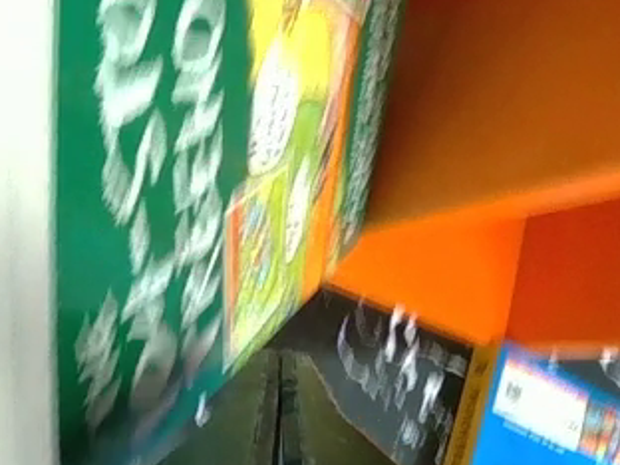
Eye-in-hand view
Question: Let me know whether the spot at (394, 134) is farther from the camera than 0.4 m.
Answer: Nope

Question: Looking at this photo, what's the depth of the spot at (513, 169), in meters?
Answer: 0.230 m

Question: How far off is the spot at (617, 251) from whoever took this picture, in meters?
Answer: 0.378 m

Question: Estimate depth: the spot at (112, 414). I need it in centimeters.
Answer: 12.0 cm

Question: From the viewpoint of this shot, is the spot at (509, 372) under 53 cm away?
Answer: Yep

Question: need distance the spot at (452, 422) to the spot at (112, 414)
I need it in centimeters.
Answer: 31.2 cm

